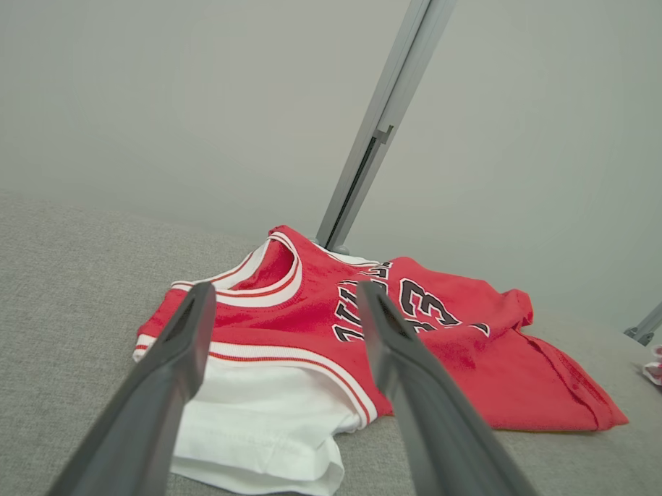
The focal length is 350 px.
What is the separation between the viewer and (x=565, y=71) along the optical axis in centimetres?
70.9

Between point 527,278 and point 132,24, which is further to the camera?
point 527,278

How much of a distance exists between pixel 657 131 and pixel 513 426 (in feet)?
2.840

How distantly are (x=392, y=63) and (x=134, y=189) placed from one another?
1.699 ft

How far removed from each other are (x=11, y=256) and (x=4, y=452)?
0.537 feet

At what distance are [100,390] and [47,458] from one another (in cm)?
4.0

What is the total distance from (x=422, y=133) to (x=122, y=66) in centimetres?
53.7

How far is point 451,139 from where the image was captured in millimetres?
728

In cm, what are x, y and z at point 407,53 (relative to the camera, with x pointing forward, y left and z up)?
(64.2, -13.1, 33.7)

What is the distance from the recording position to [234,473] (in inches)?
6.48

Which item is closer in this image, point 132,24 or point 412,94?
point 132,24

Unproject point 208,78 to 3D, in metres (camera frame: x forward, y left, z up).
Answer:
(0.580, 0.202, 0.281)

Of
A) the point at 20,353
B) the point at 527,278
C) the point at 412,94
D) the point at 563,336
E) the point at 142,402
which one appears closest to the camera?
the point at 142,402

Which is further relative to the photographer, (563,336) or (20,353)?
(563,336)

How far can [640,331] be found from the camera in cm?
111.2

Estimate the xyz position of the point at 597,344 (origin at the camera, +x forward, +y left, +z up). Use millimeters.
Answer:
(512, -368, -135)

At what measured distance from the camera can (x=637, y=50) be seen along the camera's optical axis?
71.7cm

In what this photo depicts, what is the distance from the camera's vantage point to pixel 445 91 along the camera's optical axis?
0.682m

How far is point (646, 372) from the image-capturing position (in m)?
0.462

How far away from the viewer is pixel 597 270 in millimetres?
975

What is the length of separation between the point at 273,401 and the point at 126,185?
1.951 feet

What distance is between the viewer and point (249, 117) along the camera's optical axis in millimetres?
623

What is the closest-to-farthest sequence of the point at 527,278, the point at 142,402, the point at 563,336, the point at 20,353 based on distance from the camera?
the point at 142,402
the point at 20,353
the point at 563,336
the point at 527,278
